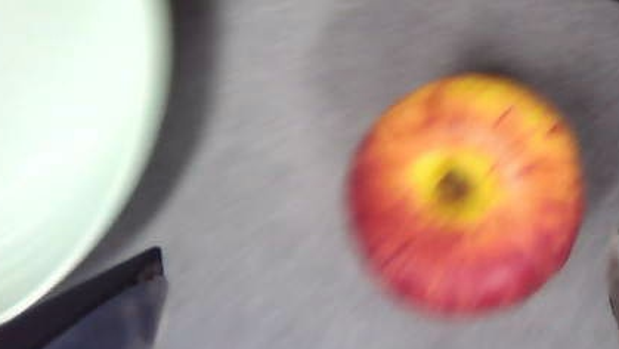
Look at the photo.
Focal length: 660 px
To retreat from the apple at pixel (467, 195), should a gripper at the image's centre head left or right in the picture?

left

If this photo were placed immediately to the left of another photo, would the apple be closer to the join than to this photo's outer edge?

yes

